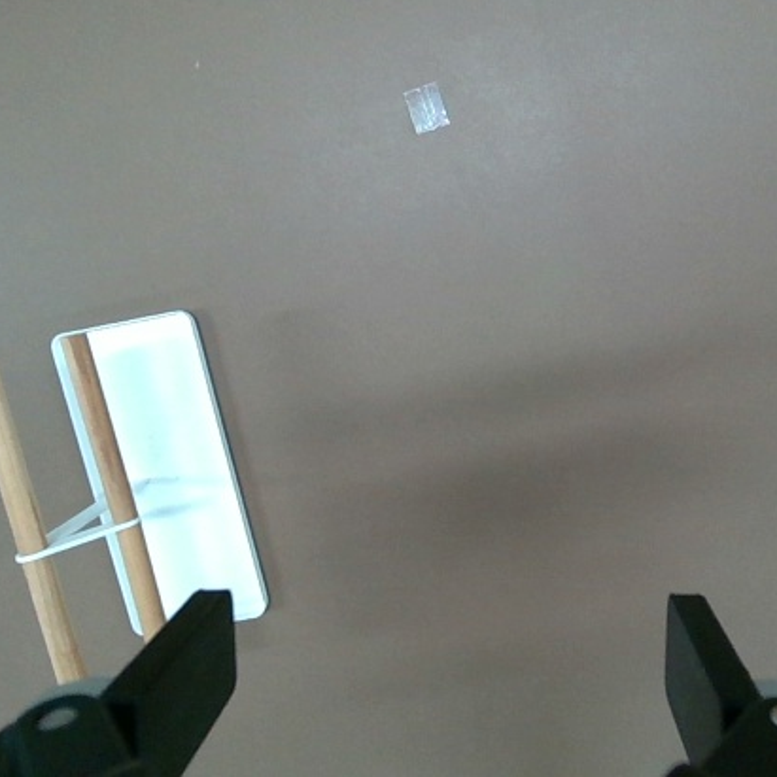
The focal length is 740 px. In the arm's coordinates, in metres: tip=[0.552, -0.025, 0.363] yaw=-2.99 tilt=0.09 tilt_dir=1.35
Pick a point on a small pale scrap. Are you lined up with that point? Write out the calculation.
Small pale scrap: pixel (424, 101)
Going straight down, the gripper lands at: (501, 331)
Offset right in the picture ~ -0.049 m
Offset up in the picture ~ 0.161 m
Picture right, in the arm's axes = (cos(yaw), sin(yaw)) = (cos(-2.99), sin(-2.99)) = (-0.989, -0.151)
Picture up, in the arm's axes = (-sin(yaw), cos(yaw)) = (0.151, -0.989)
Move = offset right * picture right + offset up * picture up = -0.049 * (-0.989, -0.151) + 0.161 * (0.151, -0.989) = (0.073, -0.152) m
New position = tip + move = (0.552, -0.025) + (0.073, -0.152) = (0.625, -0.177) m
Distance to move = sqrt(0.073**2 + (-0.152)**2) = 0.169 m
Lined up (within 0.02 m)? 0.169 >= 0.02, so no
